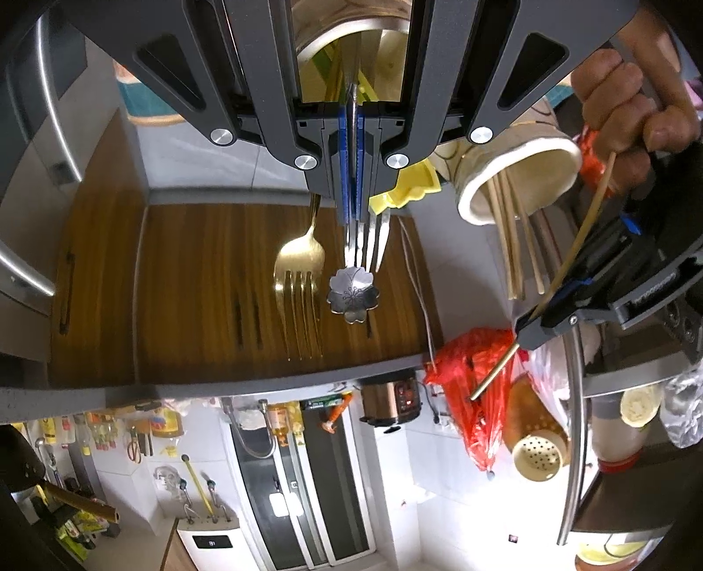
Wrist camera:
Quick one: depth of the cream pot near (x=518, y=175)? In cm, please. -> 14.6 cm
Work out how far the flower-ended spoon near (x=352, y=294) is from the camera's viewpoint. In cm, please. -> 14.2 cm
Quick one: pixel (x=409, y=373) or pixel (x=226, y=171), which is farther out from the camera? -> pixel (x=409, y=373)
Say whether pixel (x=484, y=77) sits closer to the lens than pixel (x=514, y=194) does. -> yes
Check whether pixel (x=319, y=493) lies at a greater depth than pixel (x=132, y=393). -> yes
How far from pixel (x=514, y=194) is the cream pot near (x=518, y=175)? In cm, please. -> 1.4 cm
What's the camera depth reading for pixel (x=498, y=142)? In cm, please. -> 9.7 cm
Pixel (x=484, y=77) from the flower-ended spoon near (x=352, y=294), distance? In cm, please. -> 11.6 cm
